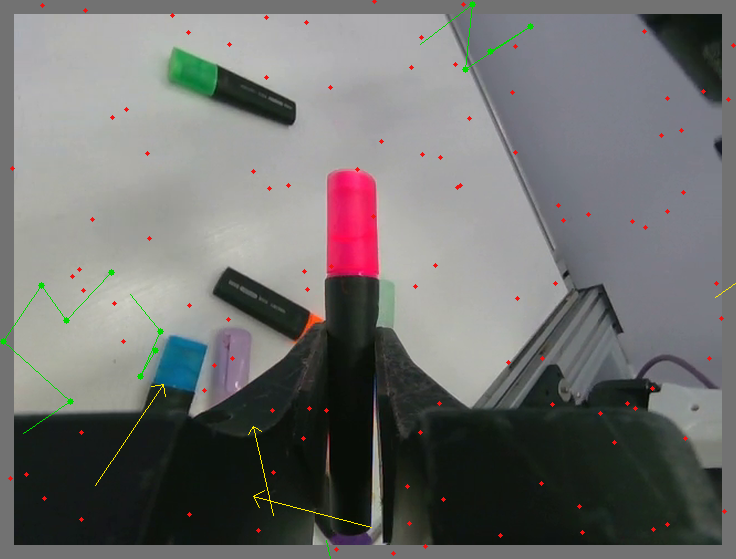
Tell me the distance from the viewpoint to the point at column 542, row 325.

Looking through the camera, the point at column 542, row 325 is about 594 mm away.

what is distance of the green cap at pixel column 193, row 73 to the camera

The distance from the camera to the green cap at pixel column 193, row 73 is 324 mm.

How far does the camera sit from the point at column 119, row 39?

In camera coordinates, the point at column 119, row 39 has a depth of 308 mm.

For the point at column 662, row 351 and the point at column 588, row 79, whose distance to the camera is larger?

In this photo, of the point at column 662, row 351 and the point at column 588, row 79, the more distant one is the point at column 662, row 351.

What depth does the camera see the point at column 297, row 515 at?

The point at column 297, row 515 sits 73 mm from the camera.

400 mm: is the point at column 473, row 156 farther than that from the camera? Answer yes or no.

yes

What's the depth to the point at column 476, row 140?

The point at column 476, row 140 is at a depth of 580 mm.

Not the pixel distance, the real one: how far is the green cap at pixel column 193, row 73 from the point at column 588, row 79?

Going straight from the green cap at pixel column 193, row 73 to the point at column 588, row 79 covers 517 mm.

